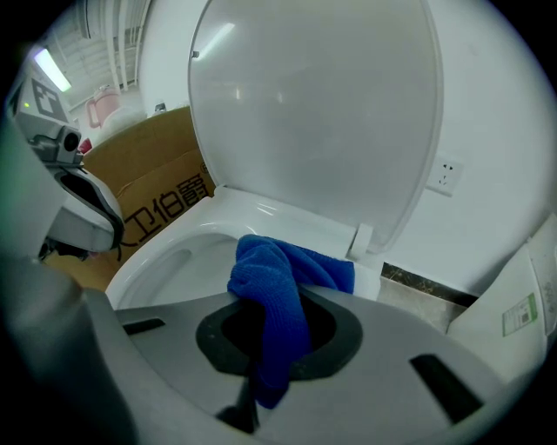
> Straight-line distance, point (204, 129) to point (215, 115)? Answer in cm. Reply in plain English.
Roughly 5.4 centimeters in a straight line.
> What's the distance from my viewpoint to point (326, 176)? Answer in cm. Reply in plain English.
12.6 centimeters.
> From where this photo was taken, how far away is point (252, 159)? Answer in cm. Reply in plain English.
Around 18.4 centimeters.
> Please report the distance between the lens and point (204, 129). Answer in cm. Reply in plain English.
Point (204, 129) sits about 21.2 centimeters away.
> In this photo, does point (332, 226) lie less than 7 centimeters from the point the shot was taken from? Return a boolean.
False
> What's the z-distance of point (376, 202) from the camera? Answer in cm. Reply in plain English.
It's roughly 10.4 centimeters from the lens.
